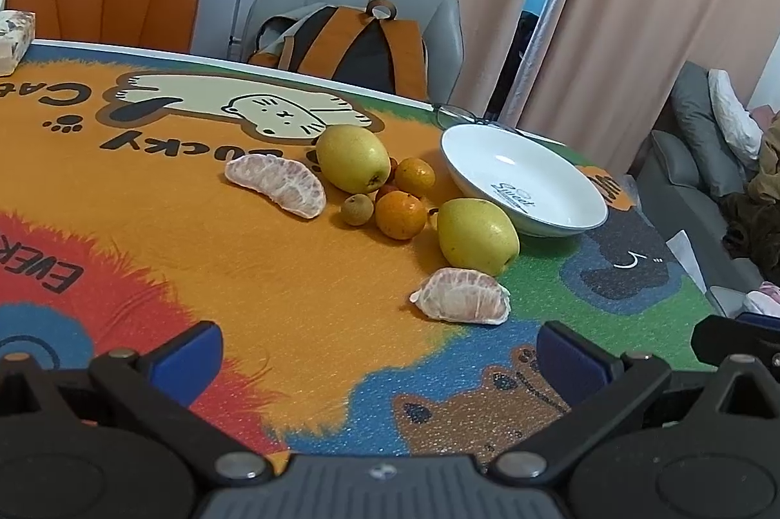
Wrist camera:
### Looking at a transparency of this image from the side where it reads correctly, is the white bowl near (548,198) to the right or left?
right

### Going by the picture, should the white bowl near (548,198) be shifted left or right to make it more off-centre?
right

